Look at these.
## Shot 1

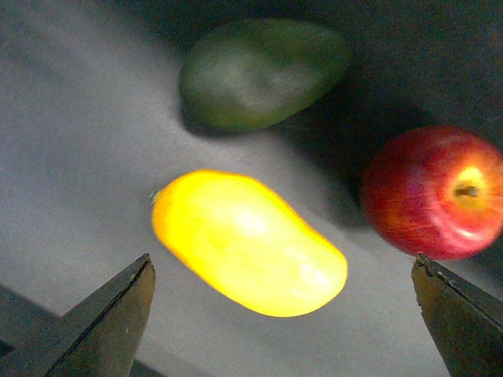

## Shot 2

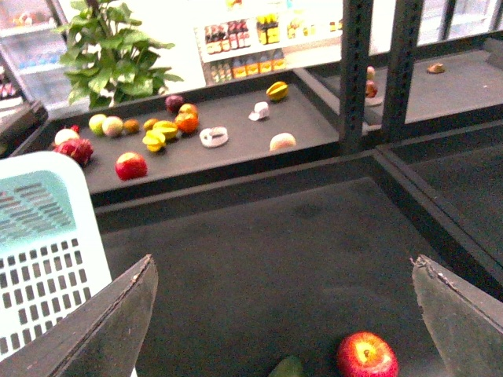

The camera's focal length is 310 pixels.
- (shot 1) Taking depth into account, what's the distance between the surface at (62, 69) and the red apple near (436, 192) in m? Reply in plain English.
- The distance separating the surface at (62, 69) and the red apple near (436, 192) is roughly 0.223 metres.
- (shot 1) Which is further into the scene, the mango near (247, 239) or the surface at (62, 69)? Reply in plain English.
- Of the mango near (247, 239) and the surface at (62, 69), the one farther from the camera is the surface at (62, 69).
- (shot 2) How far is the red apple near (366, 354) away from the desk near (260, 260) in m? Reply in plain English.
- The Euclidean distance from the red apple near (366, 354) to the desk near (260, 260) measures 0.294 metres.
